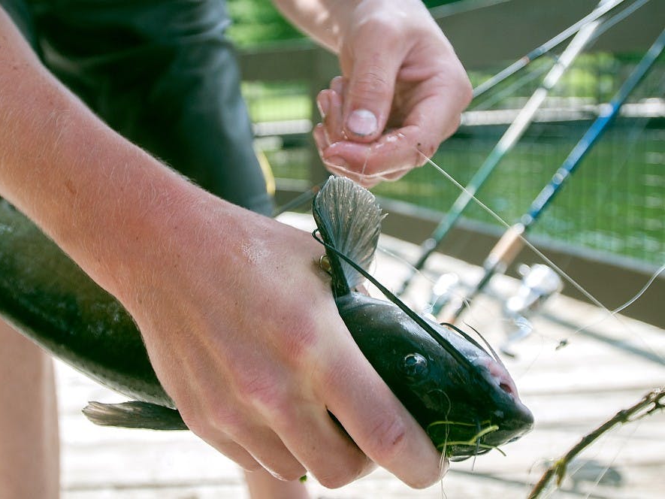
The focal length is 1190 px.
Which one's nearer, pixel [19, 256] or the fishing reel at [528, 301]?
Pixel [19, 256]

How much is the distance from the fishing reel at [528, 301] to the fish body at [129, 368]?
54.8 centimeters

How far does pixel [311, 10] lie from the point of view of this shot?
89.9 centimeters

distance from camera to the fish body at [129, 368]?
75.7 centimeters

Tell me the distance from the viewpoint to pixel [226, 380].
60.7 centimeters

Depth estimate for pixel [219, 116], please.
100.4 centimeters

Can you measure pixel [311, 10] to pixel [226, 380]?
38.6 centimeters

